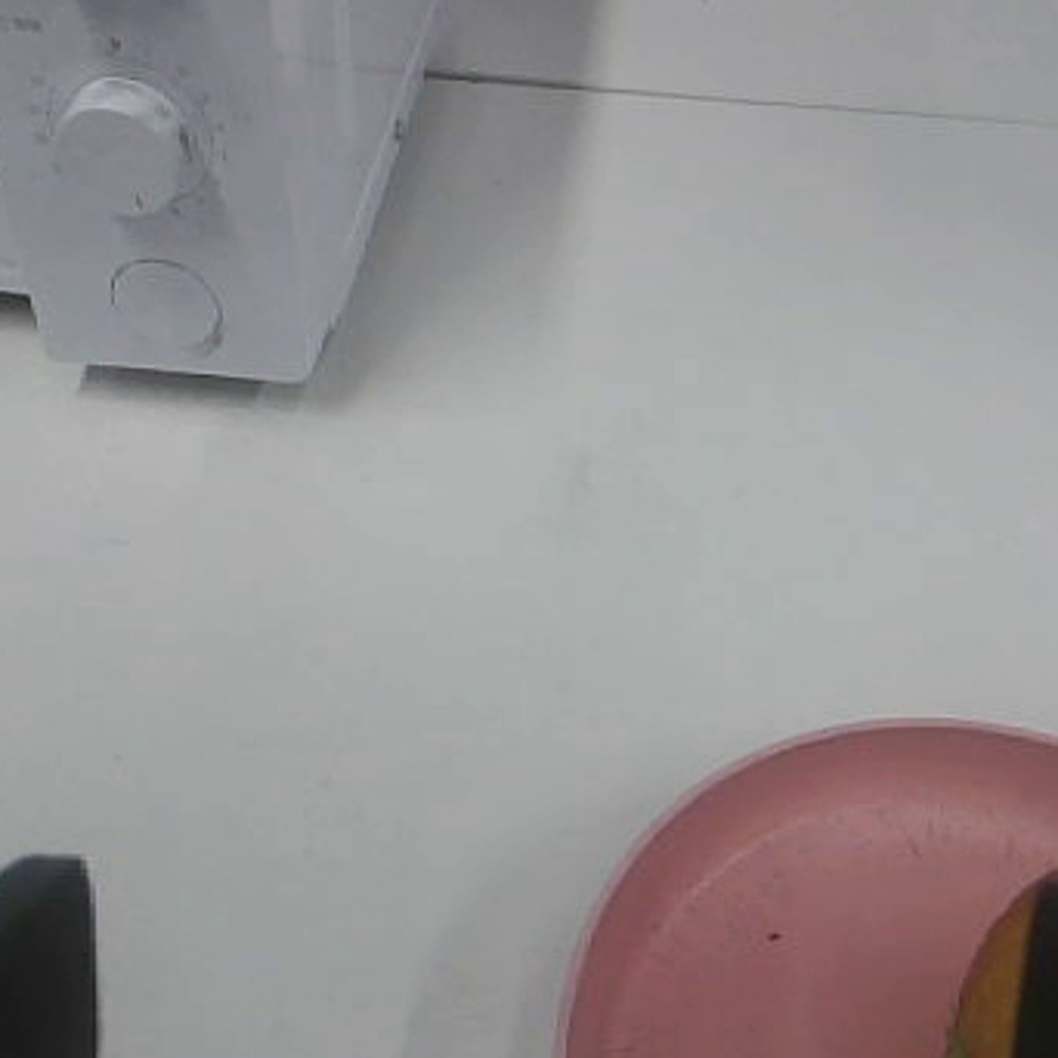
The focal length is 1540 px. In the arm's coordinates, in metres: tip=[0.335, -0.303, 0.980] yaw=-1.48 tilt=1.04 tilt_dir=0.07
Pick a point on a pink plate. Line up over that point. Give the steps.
Pink plate: at (781, 1053)
Where the gripper would land: below the image
Gap right in the image ≈ 0.064 m
Gap up in the image ≈ 0.093 m
Image right, in the arm's axes = (cos(yaw), sin(yaw)) = (cos(-1.48), sin(-1.48)) = (0.091, -0.996)
Image up, in the arm's axes = (-sin(yaw), cos(yaw)) = (0.996, 0.091)
Move = gap right * image right + gap up * image up = 0.064 * (0.091, -0.996) + 0.093 * (0.996, 0.091) = (0.098, -0.055) m
Target = tip + move = (0.335, -0.303) + (0.098, -0.055) = (0.433, -0.358) m
Length of the move = sqrt(0.098^2 + (-0.055)^2) = 0.112 m
Lined up before moving (within 0.02 m)? 0.112 >= 0.02, so no
